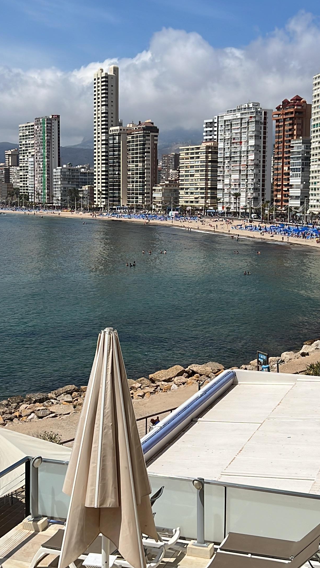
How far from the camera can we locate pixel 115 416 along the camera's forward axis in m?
5.25

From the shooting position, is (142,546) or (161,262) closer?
(142,546)

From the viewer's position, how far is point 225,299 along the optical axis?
4859 centimetres

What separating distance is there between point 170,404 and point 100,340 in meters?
17.4

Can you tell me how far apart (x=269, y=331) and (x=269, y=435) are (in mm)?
28820

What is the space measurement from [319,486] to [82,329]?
30167 mm

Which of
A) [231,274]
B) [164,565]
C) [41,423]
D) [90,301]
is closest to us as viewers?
[164,565]

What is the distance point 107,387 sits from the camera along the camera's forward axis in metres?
5.28

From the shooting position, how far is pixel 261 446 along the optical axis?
9104 millimetres

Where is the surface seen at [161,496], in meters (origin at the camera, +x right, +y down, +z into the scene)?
(0.01, 2.09, 6.70)

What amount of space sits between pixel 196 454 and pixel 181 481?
2.43 m

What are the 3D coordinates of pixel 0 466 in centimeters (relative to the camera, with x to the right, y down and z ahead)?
(-275, 314, 1172)

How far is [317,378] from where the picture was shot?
1219cm

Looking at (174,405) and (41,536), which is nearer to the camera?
(41,536)

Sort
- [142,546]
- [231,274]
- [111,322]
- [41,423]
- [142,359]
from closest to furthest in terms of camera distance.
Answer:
[142,546], [41,423], [142,359], [111,322], [231,274]

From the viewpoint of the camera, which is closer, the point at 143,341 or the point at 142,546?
the point at 142,546

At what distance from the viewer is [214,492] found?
6.48 metres

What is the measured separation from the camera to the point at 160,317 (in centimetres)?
4094

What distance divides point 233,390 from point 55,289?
41.0m

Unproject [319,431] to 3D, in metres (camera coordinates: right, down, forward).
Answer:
(2.23, 2.06, 9.49)

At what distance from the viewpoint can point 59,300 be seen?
46.9m

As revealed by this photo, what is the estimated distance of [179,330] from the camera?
37.4 meters

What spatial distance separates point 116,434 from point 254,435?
15.5 ft
